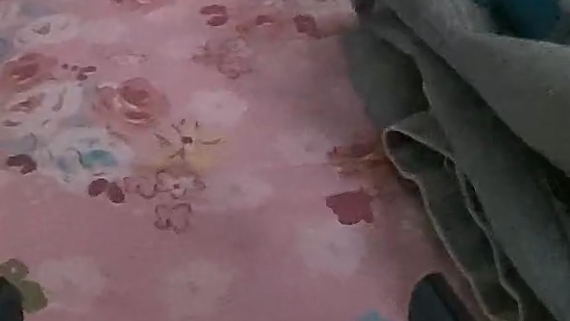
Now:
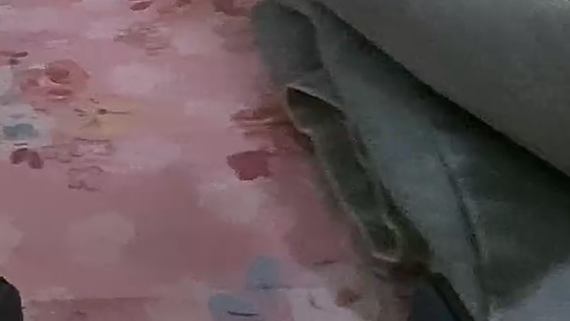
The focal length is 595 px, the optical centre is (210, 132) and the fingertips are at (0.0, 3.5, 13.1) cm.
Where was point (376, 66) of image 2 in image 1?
[483, 120]
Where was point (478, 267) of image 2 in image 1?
out of view
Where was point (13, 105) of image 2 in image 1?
[86, 127]
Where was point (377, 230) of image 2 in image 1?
[491, 291]
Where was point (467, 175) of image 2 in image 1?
out of view
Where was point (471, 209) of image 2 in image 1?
out of view
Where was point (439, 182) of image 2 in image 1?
[555, 247]
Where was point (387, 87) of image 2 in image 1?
[494, 142]
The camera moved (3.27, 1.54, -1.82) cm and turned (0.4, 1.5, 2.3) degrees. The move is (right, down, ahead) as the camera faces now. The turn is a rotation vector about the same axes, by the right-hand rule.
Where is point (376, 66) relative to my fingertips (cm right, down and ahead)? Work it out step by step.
Same point in image 1: (483, 120)
Lens distortion: too large to triangulate
Depth: about 20.7 cm
Right of the camera: about 6.0 cm
Down from the camera: about -2.4 cm
Offset = (right, down, depth) - fingertips = (6.0, -2.4, 20.7) - (0.0, 3.5, 13.1) = (6.0, -5.9, 7.6) cm
Between the fingers? no
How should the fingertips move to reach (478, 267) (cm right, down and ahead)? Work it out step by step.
Same point in image 1: out of view, so can't triangulate
Depth: about 14.6 cm
Right of the camera: about 7.2 cm
Down from the camera: about 3.6 cm
Offset = (right, down, depth) - fingertips = (7.2, 3.6, 14.6) - (0.0, 3.5, 13.1) = (7.2, 0.1, 1.5) cm
Between the fingers? no
